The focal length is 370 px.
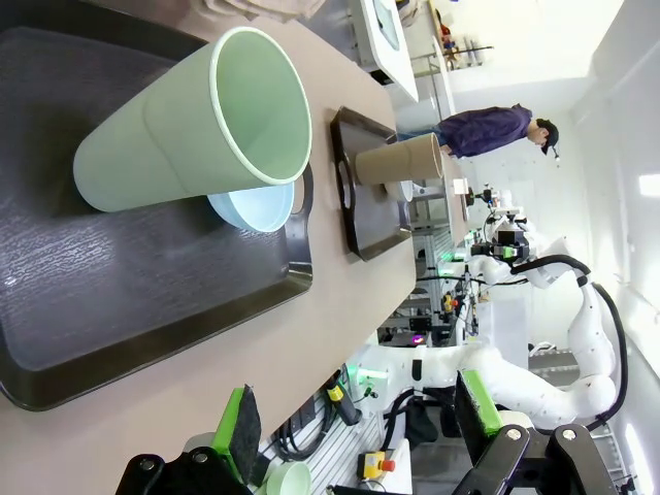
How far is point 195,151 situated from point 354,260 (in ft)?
1.773

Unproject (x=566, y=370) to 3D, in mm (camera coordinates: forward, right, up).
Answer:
(3889, 2970, -1467)

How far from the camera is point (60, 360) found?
20.6 centimetres

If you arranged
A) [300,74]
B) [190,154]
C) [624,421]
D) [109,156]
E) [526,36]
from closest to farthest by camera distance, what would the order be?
[190,154] → [109,156] → [300,74] → [624,421] → [526,36]

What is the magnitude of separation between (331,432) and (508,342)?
1.861 m

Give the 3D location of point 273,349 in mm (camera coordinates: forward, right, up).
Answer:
(446, -68, -117)

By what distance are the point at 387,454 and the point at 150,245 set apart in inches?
42.91

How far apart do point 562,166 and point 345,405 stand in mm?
5250

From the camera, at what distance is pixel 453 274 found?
255.2 cm

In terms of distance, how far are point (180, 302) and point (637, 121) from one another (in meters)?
4.266

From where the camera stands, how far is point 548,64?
3740 mm

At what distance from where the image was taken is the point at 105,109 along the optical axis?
251 millimetres

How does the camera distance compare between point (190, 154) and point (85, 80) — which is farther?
point (85, 80)

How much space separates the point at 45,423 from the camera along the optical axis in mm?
187

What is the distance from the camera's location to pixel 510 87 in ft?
13.318

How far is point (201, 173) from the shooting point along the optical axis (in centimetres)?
17.3

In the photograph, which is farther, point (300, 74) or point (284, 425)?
point (284, 425)

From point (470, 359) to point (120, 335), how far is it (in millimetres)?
822

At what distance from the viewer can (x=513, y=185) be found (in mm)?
5012

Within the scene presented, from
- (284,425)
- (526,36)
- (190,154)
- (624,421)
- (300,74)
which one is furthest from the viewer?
(526,36)

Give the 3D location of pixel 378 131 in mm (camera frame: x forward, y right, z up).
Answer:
(861, 118, 292)

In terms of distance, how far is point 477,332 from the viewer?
2.526m

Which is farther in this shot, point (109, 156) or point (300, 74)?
point (300, 74)
